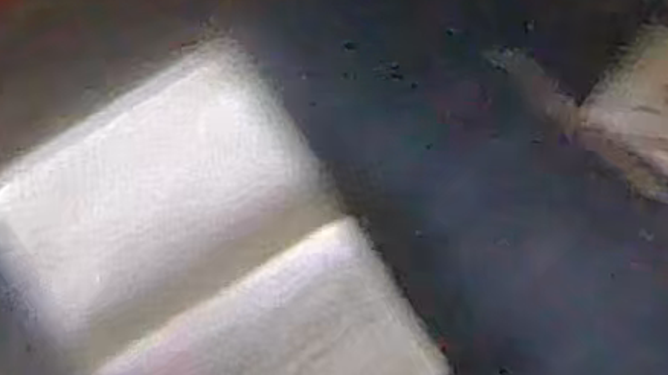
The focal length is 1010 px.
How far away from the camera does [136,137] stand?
673 mm

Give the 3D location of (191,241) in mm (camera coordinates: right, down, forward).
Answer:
(-97, 37, 678)

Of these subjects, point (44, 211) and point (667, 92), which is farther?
point (667, 92)

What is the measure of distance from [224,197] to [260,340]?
0.099 m

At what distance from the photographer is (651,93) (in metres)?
0.794

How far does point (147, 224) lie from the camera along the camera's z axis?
0.674 metres

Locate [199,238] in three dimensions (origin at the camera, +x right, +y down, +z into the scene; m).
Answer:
(-0.092, 0.035, 0.678)

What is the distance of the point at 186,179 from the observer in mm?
677

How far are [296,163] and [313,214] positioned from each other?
3.6cm

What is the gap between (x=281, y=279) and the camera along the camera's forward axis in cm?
68.2

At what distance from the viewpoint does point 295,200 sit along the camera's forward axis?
68.8 cm

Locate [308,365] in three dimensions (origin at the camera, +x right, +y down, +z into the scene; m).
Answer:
(-0.017, 0.119, 0.677)

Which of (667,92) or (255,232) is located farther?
(667,92)

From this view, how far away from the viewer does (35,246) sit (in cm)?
66.2

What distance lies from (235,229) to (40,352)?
0.509 ft

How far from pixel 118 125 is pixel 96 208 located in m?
0.058

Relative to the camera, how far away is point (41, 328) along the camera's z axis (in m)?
0.660

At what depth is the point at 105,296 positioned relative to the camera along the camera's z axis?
2.190ft

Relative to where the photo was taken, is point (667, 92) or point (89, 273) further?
point (667, 92)

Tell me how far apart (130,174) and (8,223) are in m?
0.089

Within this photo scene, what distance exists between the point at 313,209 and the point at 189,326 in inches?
4.56
